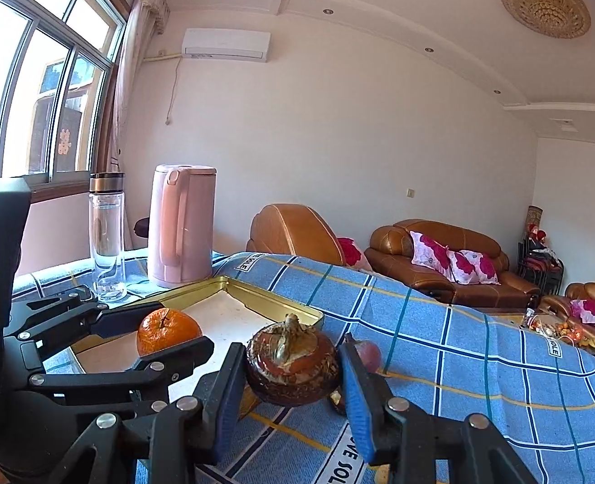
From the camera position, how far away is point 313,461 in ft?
0.593

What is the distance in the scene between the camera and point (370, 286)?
1.557 ft

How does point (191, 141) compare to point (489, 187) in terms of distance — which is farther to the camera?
point (489, 187)

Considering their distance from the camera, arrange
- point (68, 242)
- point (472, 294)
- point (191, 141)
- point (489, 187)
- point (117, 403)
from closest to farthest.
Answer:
point (117, 403) → point (68, 242) → point (472, 294) → point (191, 141) → point (489, 187)

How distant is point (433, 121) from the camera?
8.942ft

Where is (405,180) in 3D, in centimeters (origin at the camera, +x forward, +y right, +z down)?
(280.1, 115.4, -68.7)

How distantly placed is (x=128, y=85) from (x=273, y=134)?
4.602ft

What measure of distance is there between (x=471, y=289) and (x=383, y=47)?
2659 mm

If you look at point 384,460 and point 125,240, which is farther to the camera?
point 125,240

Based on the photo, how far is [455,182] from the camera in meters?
2.917

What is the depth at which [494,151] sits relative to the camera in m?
2.952

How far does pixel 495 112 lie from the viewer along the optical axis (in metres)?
2.842

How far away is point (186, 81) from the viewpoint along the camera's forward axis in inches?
85.21

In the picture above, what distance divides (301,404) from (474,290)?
8.671ft

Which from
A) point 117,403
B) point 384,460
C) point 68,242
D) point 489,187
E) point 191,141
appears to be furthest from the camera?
point 489,187

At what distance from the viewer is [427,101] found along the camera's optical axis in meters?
2.661

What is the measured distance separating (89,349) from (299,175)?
8.145 feet

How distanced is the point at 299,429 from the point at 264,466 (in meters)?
0.056

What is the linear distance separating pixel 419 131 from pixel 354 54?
1099mm

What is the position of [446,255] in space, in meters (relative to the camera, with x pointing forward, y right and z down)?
(2.350, 1.394, 0.087)

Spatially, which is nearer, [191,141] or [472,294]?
[472,294]

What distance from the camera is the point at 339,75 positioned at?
243.4 centimetres

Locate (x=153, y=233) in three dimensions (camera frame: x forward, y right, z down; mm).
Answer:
(480, -272, -22)
